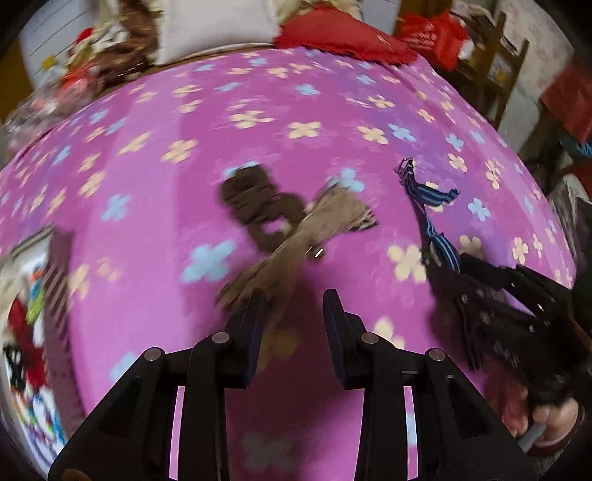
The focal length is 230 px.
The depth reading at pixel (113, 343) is 12.9 cm.
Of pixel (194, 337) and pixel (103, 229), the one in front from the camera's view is pixel (194, 337).
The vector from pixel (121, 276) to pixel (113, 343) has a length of 5.9 cm.
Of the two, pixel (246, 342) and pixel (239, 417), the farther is pixel (239, 417).
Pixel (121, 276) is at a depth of 15.6 cm.
